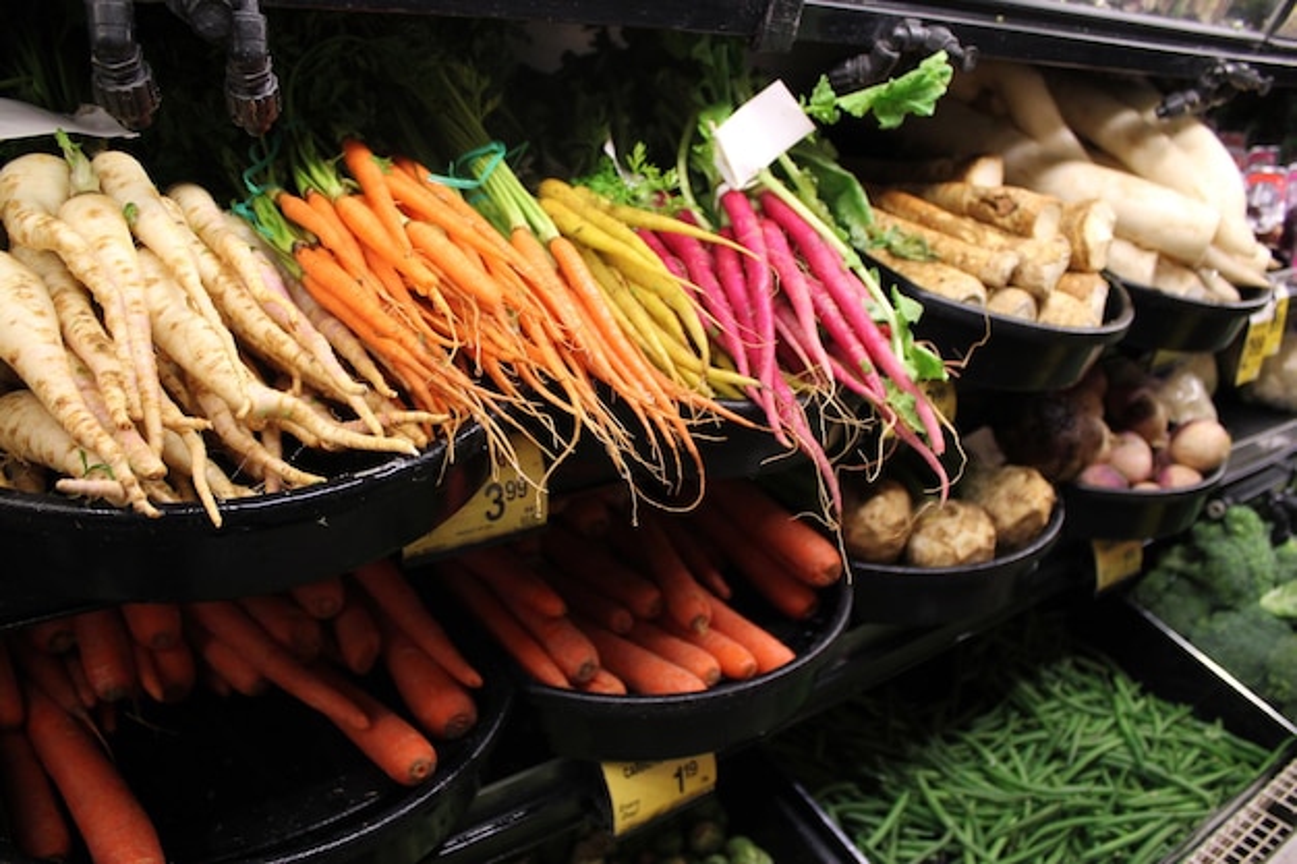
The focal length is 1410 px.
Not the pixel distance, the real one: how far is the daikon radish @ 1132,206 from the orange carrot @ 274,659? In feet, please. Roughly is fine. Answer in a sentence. The actual distance between the daikon radish @ 1132,206 and the orange carrot @ 274,659 is close to 3 feet.
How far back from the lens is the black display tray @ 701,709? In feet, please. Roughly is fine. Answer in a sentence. In camera coordinates, the black display tray @ 701,709 has a depth of 4 feet.
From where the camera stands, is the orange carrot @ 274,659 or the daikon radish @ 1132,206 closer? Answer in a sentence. Between the orange carrot @ 274,659 and the daikon radish @ 1132,206, the one closer to the camera is the orange carrot.
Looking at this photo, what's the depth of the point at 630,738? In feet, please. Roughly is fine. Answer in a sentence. The point at 630,738 has a depth from the camera of 4 feet.
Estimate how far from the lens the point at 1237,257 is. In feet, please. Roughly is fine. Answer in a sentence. In camera coordinates, the point at 1237,257 has a depth of 6 feet.
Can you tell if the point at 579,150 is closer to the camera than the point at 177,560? No.
